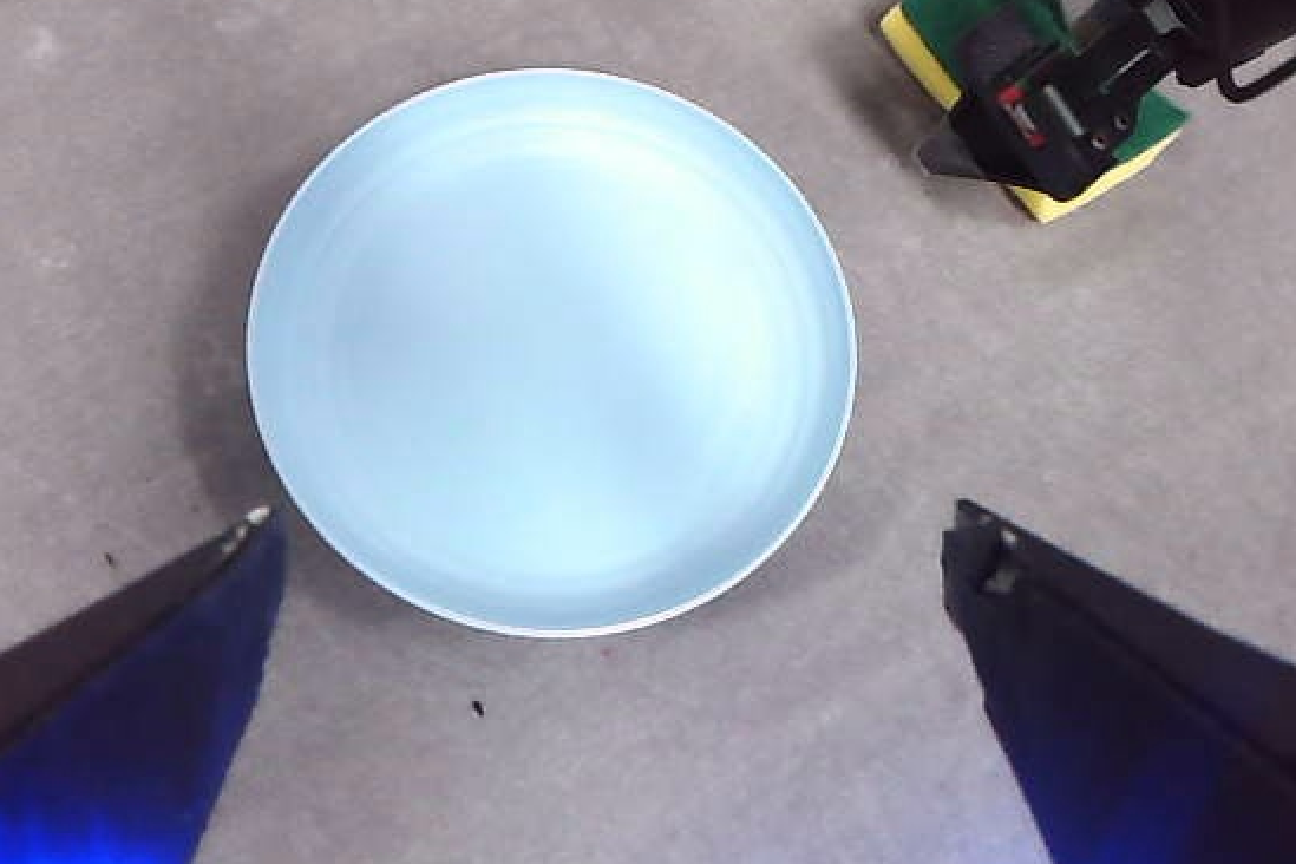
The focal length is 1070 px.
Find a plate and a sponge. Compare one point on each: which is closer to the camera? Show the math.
Plate: at (555, 336), depth ≈ 37.6 cm
Sponge: at (926, 27), depth ≈ 41.7 cm
Comparison: 37.6 < 41.7
Answer: plate
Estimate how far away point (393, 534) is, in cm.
34.4
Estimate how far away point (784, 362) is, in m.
0.375
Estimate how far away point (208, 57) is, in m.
0.411
